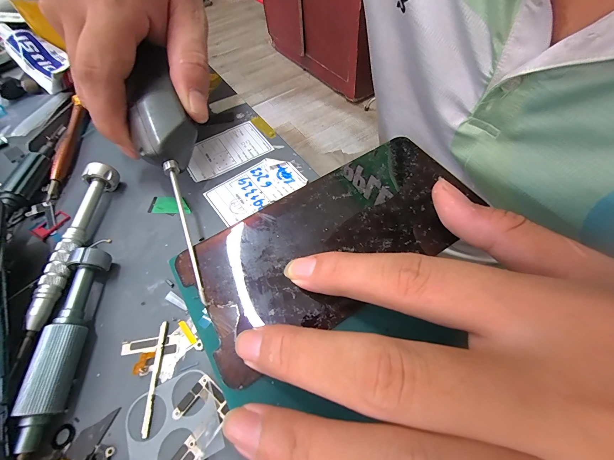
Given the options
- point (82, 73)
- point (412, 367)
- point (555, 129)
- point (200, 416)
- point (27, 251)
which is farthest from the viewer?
point (555, 129)

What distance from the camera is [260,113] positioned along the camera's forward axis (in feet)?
4.51

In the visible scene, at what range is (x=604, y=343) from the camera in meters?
0.07

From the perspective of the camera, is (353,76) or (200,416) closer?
(200,416)

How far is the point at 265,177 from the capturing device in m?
0.19

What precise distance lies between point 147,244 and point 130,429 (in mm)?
92

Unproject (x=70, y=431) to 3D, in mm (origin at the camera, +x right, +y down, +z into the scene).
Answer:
(-98, 83, 117)

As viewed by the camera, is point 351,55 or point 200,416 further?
point 351,55

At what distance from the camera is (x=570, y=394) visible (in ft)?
0.22

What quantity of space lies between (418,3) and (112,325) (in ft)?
0.98

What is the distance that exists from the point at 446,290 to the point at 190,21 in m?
0.20

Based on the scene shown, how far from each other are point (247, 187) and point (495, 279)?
14.5cm

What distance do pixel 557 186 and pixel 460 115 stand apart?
9.2 centimetres

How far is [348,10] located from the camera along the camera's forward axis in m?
1.05

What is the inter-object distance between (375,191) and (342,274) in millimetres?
64

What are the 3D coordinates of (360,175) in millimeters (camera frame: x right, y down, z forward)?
(31, -31, 161)

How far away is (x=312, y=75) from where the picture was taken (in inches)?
60.42

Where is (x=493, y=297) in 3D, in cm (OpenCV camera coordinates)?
(5.7, 2.1, 8.6)

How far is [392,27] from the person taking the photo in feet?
0.85

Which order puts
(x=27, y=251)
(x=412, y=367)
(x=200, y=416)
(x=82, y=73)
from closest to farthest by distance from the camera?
(x=412, y=367) < (x=200, y=416) < (x=82, y=73) < (x=27, y=251)

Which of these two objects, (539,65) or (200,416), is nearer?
(200,416)

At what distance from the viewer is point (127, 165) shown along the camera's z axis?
0.660ft

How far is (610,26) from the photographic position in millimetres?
138
